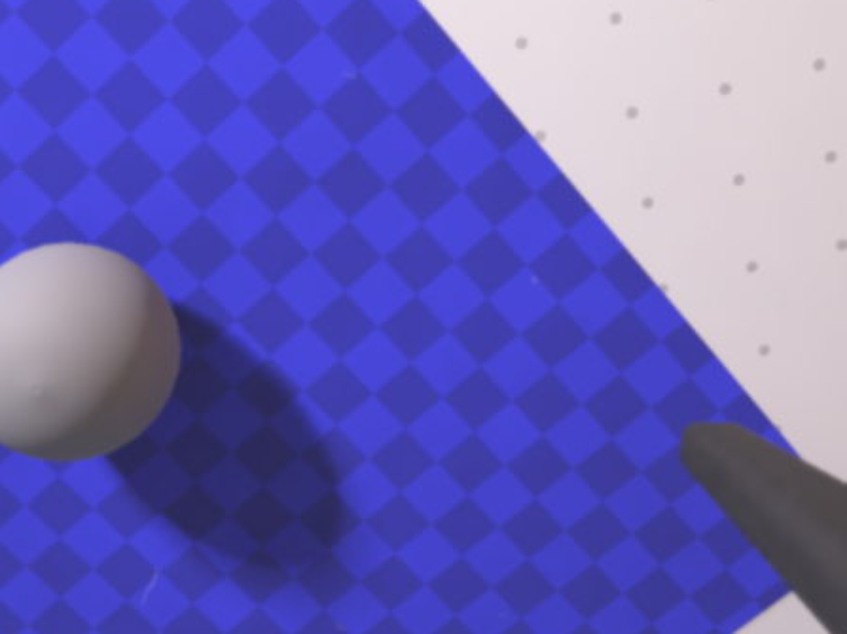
Q: How should the TCP move, along its own three axes, to reach point column 171, row 178? Answer in centimeters. Roughly is fine.
A: 4 centimetres left, 2 centimetres up and 14 centimetres forward from the fingertips.
Q: From the fingertips, how far forward (along the gripper axis) is the ball at column 67, row 352? Answer in centimeters. Roughly is fine.
A: Something like 8 centimetres.
Q: Current distance from fingertips to point column 84, row 366? Answer in centimeters. Roughly is fine.
A: My estimate: 10 centimetres.
Q: how far forward along the tool axis is point column 459, row 281 relative to the finger tips
Answer in centimeters. Roughly is fine.
A: Still 14 centimetres.
Q: For alignment with the ball at column 67, row 352, what lateral step should the arm take? Answer in centimeters. Roughly is fine.
A: About 6 centimetres left.
Q: is the gripper right of point column 459, row 281
Yes or no?
A: no
